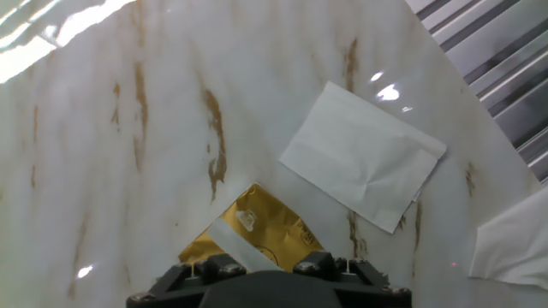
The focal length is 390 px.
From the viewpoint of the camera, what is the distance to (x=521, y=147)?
1.249 feet

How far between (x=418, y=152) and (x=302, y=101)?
0.403 ft

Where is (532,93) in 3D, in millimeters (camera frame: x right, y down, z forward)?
(253, -56, 384)

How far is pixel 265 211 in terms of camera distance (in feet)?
1.104

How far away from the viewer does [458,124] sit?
0.381 metres

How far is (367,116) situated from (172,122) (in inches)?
7.61

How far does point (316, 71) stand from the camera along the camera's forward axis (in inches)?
15.21

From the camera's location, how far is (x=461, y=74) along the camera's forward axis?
385 mm

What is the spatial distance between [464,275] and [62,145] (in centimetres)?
41.1

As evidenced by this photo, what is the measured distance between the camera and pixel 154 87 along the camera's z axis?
38.7 cm

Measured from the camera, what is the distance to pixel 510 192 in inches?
14.83

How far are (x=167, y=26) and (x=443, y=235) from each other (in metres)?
0.341

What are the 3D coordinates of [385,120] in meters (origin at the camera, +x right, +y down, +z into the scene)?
(0.107, -0.030, 0.379)

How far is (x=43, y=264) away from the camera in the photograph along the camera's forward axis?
1.239 feet

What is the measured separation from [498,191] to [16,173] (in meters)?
0.472

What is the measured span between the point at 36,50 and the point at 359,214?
1.185 feet

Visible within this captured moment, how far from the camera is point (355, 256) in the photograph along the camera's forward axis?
1.232 ft

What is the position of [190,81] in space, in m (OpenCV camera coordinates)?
(-0.086, -0.069, 0.387)
